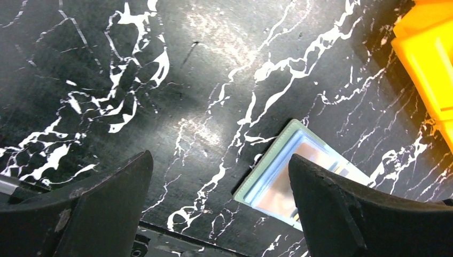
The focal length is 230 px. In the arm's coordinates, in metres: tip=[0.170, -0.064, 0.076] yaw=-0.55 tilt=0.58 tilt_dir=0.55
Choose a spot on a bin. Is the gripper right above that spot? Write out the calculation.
Bin: at (427, 65)
Going straight down, the gripper lands at: (199, 126)
Error right in the picture ≈ 0.199 m
Error up in the picture ≈ 0.053 m
Picture right, in the arm's axes = (cos(yaw), sin(yaw)) = (cos(-0.55), sin(-0.55)) = (0.853, -0.523)
Picture up, in the arm's axes = (-sin(yaw), cos(yaw)) = (0.523, 0.853)
Move = error right × picture right + error up × picture up = 0.199 × (0.853, -0.523) + 0.053 × (0.523, 0.853) = (0.197, -0.059) m
Target = tip + move = (0.170, -0.064) + (0.197, -0.059) = (0.367, -0.123) m
Length of the move = √(0.197² + (-0.059)²) = 0.206 m
Lined up (within 0.02 m)? 0.206 ≥ 0.02, so no
